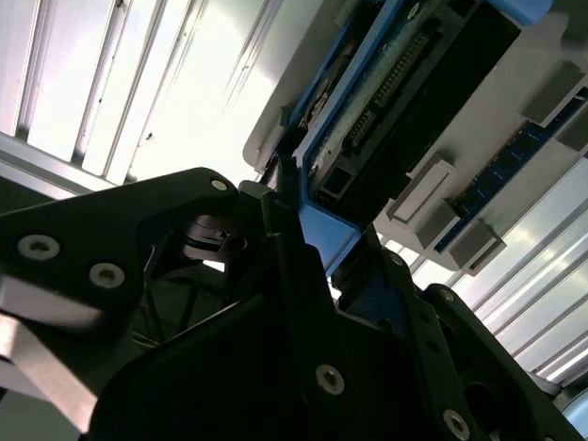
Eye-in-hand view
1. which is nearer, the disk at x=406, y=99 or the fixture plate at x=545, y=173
the disk
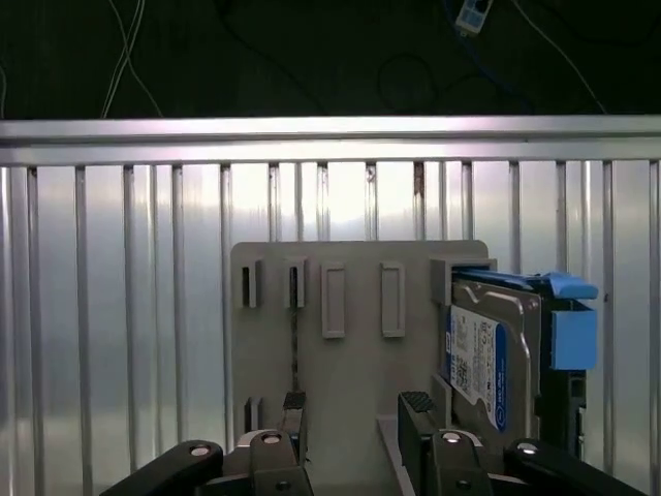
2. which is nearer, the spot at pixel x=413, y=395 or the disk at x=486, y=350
the spot at pixel x=413, y=395
